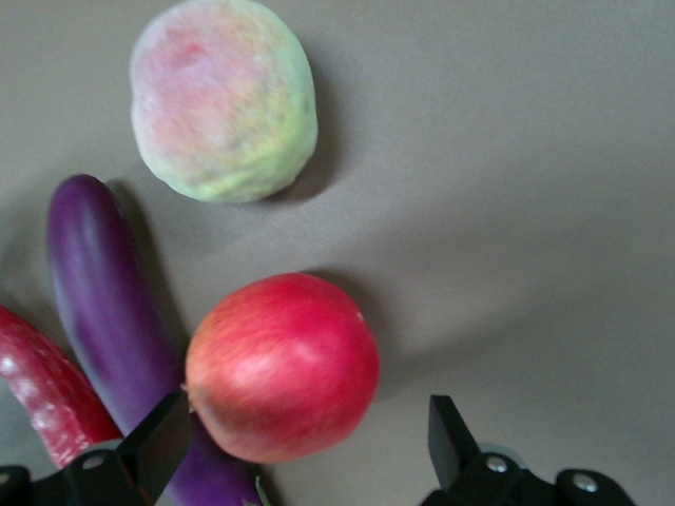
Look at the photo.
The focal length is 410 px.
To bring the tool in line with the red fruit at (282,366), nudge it left.
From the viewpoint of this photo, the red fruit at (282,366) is 5.9 inches away.
